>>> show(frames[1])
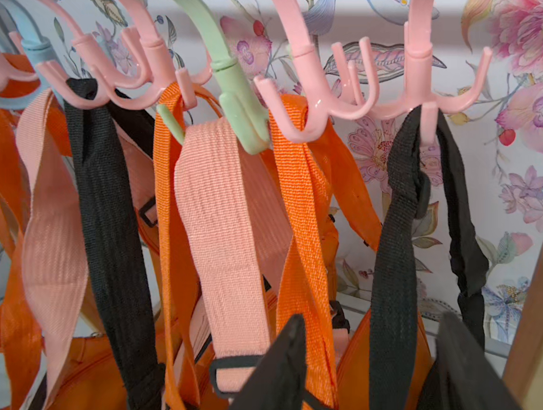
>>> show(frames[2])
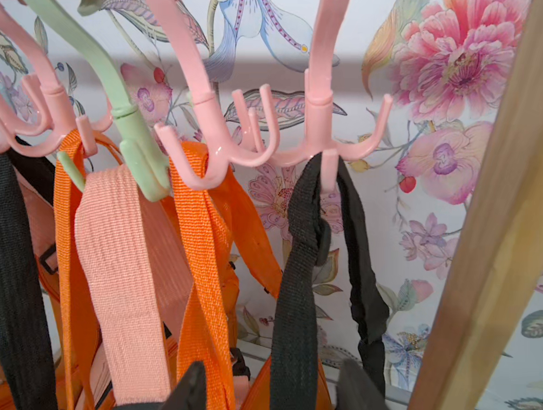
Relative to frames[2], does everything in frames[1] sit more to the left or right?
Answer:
Right.
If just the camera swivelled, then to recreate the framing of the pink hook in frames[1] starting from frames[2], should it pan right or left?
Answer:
Left.
